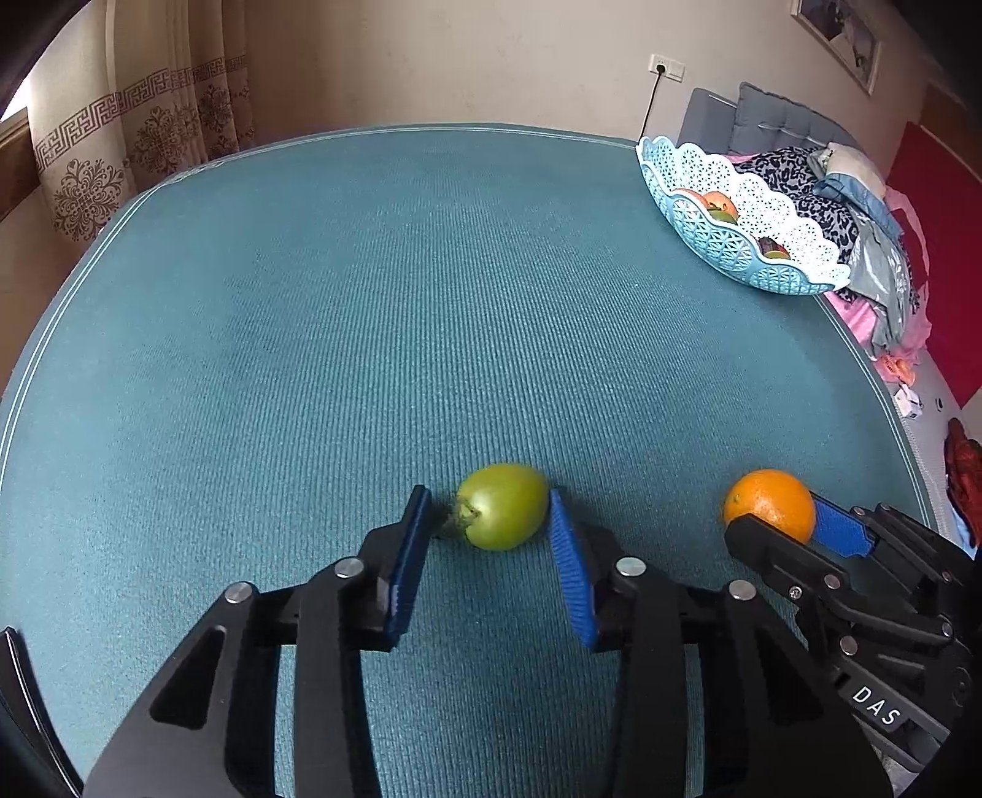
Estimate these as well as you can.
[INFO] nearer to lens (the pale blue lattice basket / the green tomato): green tomato
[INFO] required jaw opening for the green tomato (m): 0.030
